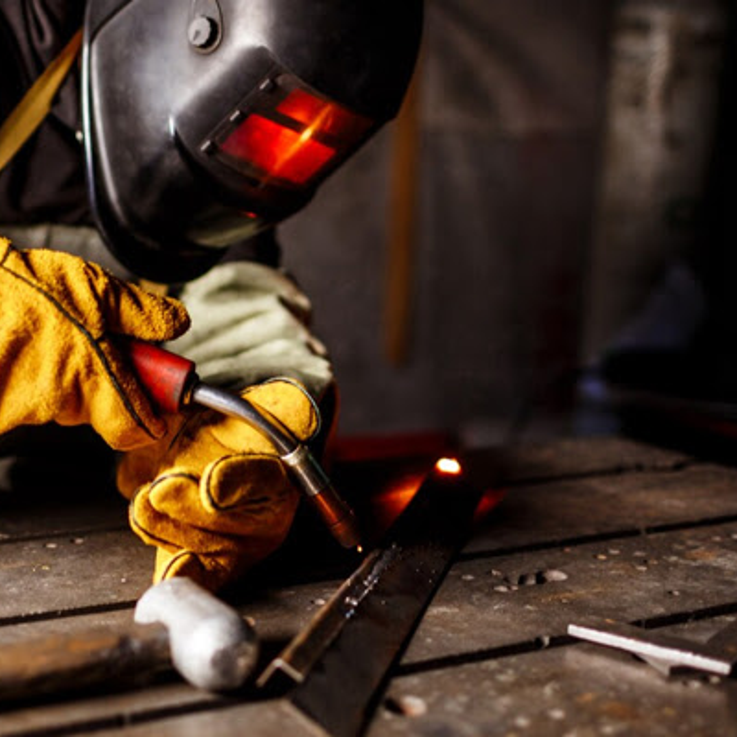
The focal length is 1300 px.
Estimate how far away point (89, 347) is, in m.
0.715
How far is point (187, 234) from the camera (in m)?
0.980
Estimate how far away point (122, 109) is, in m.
0.941
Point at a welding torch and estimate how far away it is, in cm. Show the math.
Pixel: (290, 450)
Edge pixels: (131, 341), (358, 526)
Apparent size = sqrt((358 - 131)^2 + (526 - 341)^2) = 293 px
Real size: about 16.9 cm
Distance = focal length * real size / apparent size = 1300 * 16.9 / 293 = 75.0 cm
